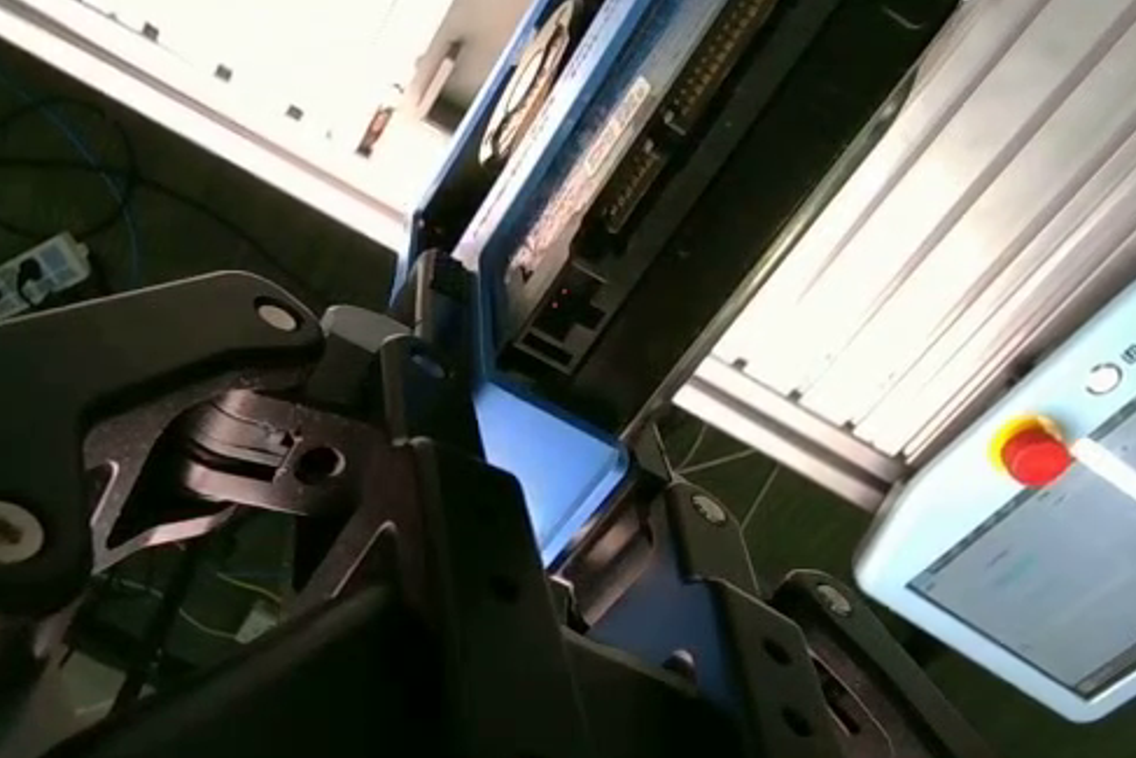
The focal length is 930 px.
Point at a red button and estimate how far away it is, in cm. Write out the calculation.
Location: (1034, 455)
Edge pixels: (1012, 435), (1057, 480)
Size in the image = sqrt((1057 - 1012)^2 + (480 - 435)^2) = 64 px
Actual size ≈ 3.3 cm
Distance from the camera = focal length * actual size / size in the image = 930 * 3.3 / 64 = 48.0 cm
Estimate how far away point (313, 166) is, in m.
0.485
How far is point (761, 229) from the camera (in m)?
0.125
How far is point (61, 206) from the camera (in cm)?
138.6
